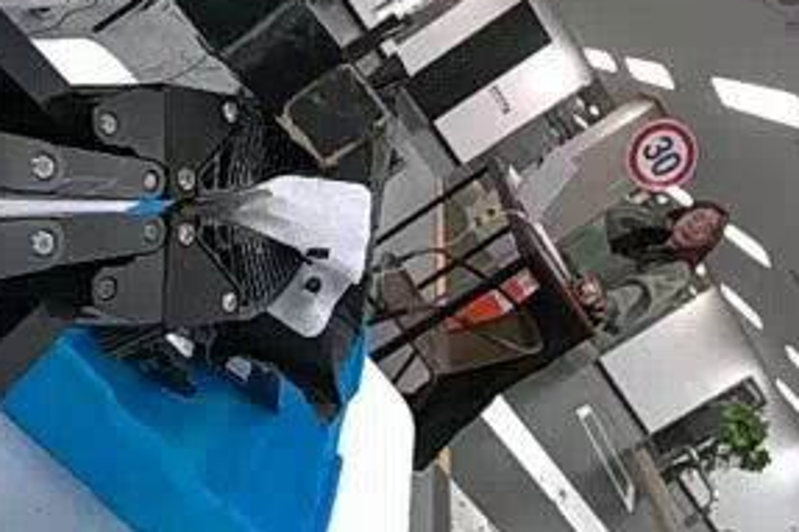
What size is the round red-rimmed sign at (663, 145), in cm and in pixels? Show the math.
Physical span: about 43.5 cm
Edges: (663, 121), (663, 188)
Apparent span = 188 - 121 = 67 px
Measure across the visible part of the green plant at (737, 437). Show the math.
Physical span: about 73.4 cm
Edges: (735, 465), (740, 401)
Apparent span = sqrt((740 - 735)^2 + (465 - 401)^2) = 64 px
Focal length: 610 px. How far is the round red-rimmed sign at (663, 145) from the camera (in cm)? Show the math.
Distance from the camera = focal length * physical span / apparent span = 610 * 43.5 / 67 = 396.0 cm
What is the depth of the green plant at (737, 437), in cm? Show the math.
Distance from the camera = focal length * physical span / apparent span = 610 * 73.4 / 64 = 699.6 cm
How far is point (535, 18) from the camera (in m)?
7.137
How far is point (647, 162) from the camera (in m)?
3.952
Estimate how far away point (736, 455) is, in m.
6.988
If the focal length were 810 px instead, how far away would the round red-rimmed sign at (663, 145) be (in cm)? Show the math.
Distance from the camera = focal length * physical span / apparent span = 810 * 43.5 / 67 = 525.9 cm
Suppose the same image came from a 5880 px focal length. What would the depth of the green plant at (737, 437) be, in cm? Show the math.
Distance from the camera = focal length * physical span / apparent span = 5880 * 73.4 / 64 = 6743.6 cm
